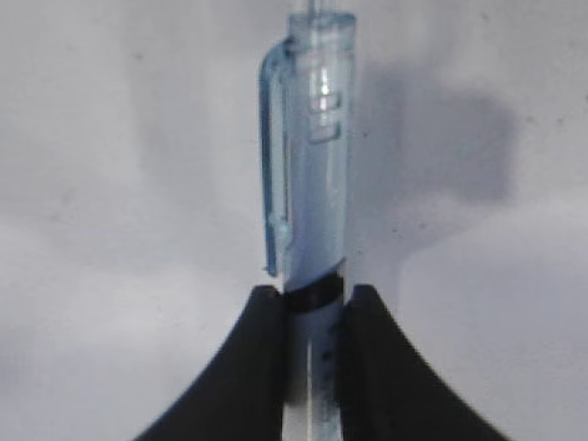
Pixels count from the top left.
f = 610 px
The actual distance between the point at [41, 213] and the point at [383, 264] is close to 3.1 in.
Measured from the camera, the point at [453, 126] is 5.0 in away.
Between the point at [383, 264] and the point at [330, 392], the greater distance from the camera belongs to the point at [383, 264].
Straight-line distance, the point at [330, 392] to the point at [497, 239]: 2.0 in.
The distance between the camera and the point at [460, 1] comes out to 4.6 in.
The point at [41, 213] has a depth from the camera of 5.7 in.
